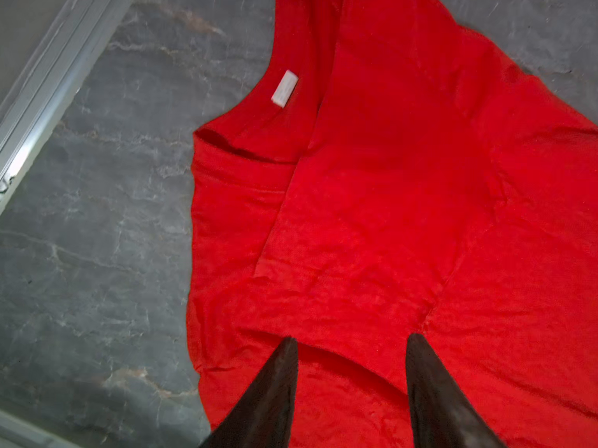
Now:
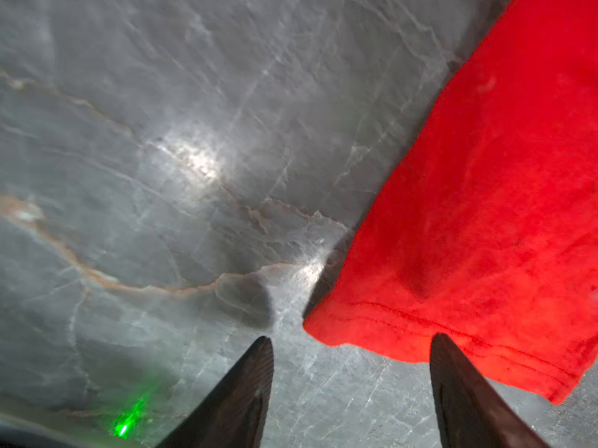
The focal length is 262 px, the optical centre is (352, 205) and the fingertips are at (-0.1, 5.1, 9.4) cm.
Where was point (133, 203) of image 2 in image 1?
[173, 360]
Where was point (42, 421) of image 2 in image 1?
out of view
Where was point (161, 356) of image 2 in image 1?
[191, 426]
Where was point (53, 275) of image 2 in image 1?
[151, 396]
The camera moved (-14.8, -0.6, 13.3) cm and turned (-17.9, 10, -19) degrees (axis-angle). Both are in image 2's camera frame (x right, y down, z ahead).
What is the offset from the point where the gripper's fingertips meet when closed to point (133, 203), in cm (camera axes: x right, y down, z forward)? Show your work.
Match in image 1: (173, 360)
Lens distortion: small, but non-square pixels can throw off triangulation
Depth ≈ 7.5 cm
Right of the camera = (x − centre x) × depth / focal length = (133 − 352) × 7.5 / 262 = -6.3 cm
Down from the camera = (y − centre y) × depth / focal length = (203 − 205) × 7.5 / 262 = -0.1 cm
From the fingertips = (right, down, depth) − fingertips = (-6.3, -0.1, 7.5) − (-0.1, 5.1, 9.4) = (-6.2, -5.2, -1.9) cm
Between the fingers? no
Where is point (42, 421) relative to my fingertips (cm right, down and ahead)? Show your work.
Match in image 1: out of view, so can't triangulate
Depth ≈ 9.7 cm
Right of the camera ≈ -11.5 cm
Down from the camera ≈ 7.5 cm
From the fingertips = (right, down, depth) − fingertips = (-11.5, 7.5, 9.7) − (-0.1, 5.1, 9.4) = (-11.4, 2.4, 0.3) cm
Between the fingers? no
